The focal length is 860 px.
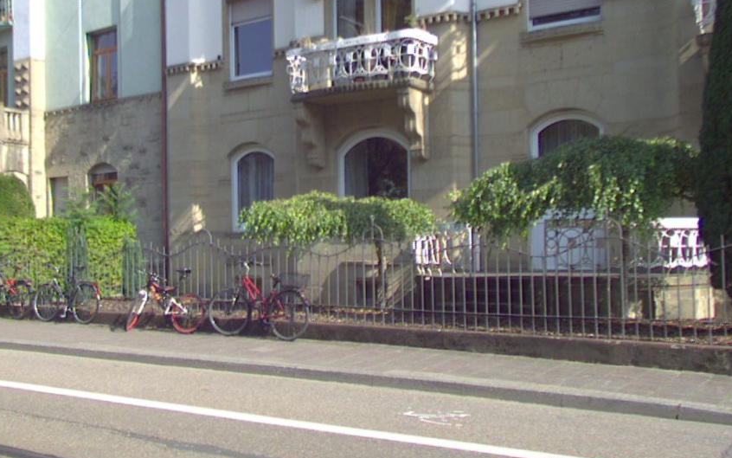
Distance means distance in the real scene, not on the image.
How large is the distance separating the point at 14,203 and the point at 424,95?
9415mm

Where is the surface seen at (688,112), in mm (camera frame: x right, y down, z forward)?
(5274, -1893, 15633)

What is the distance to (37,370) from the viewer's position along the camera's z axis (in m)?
10.4

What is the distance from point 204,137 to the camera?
21249mm

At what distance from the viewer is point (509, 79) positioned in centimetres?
1748

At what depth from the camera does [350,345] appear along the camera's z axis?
1218 centimetres

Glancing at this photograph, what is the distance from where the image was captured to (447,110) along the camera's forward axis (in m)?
17.7

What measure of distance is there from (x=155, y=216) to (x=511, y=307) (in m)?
11.4

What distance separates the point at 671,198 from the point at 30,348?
877 centimetres

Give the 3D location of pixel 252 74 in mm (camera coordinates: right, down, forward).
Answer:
(-3297, -4329, 24744)

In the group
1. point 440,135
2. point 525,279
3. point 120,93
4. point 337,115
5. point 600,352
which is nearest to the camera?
point 600,352

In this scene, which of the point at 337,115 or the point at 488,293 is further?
the point at 337,115

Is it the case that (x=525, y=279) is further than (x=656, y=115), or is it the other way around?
(x=656, y=115)

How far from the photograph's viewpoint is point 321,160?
18980 millimetres

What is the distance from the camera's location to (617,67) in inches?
652

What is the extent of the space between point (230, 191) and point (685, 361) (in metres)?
13.1

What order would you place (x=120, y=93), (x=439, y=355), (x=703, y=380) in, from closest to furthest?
1. (x=703, y=380)
2. (x=439, y=355)
3. (x=120, y=93)

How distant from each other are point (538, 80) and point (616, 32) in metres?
1.54

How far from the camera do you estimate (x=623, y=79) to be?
54.0ft

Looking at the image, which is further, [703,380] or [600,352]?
[600,352]

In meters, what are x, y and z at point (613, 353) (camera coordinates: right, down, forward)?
(2.73, 1.38, 10.42)

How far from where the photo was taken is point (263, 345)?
12.2 m

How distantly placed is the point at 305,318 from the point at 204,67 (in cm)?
963
